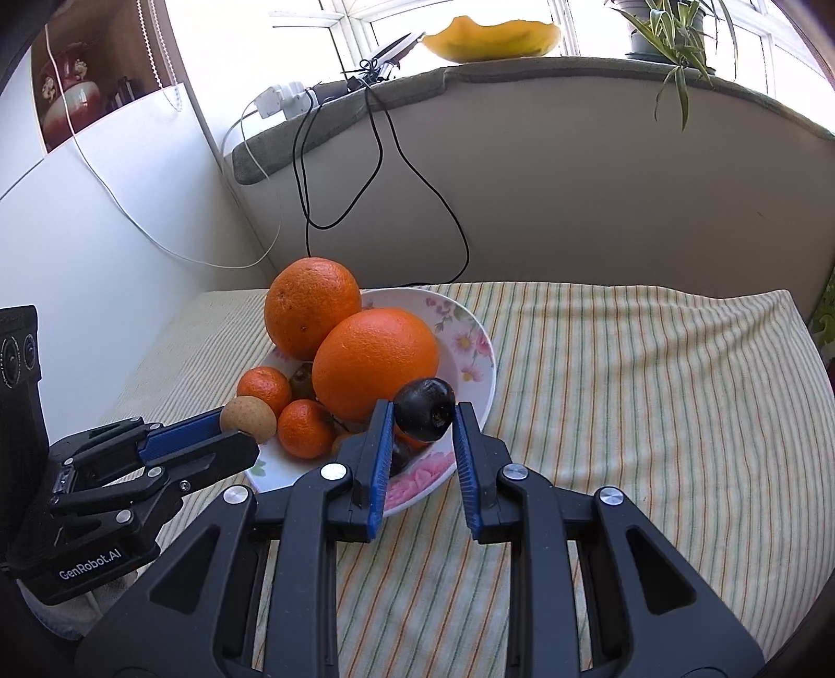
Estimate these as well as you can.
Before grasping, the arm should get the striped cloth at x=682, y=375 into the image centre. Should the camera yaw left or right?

right

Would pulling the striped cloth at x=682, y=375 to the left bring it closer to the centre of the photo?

yes

